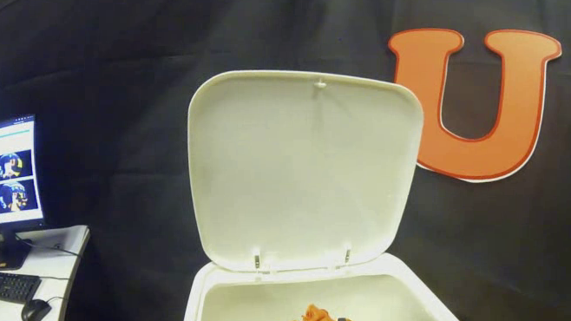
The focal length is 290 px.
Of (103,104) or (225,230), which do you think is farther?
(103,104)

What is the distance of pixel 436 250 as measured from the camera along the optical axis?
1.331 ft

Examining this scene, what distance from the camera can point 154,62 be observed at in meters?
0.74

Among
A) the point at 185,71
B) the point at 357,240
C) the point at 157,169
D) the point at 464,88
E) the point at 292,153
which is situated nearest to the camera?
the point at 292,153

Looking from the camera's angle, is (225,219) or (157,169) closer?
(225,219)

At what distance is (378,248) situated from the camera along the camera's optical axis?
263 millimetres

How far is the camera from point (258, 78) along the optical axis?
192 millimetres

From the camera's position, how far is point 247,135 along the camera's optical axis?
0.675ft

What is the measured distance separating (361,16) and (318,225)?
21.11 inches

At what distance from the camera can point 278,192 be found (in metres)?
0.23

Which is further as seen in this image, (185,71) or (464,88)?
(185,71)

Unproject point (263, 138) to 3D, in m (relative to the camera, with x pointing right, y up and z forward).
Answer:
(-0.017, 0.019, 0.209)

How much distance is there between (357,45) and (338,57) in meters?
0.05

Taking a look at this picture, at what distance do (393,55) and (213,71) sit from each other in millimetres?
417

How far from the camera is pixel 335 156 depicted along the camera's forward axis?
223mm

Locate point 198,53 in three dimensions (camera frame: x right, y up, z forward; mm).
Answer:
(-235, 325, 661)

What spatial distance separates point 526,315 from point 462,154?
0.35 m

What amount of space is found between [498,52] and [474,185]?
246 millimetres

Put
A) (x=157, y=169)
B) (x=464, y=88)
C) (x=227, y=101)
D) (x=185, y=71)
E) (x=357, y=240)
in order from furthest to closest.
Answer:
(x=157, y=169), (x=185, y=71), (x=464, y=88), (x=357, y=240), (x=227, y=101)

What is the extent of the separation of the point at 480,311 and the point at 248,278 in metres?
0.44

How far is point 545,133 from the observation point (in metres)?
0.27

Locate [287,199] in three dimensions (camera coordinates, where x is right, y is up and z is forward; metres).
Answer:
(0.002, -0.037, 0.230)

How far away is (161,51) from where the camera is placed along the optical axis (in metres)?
0.72
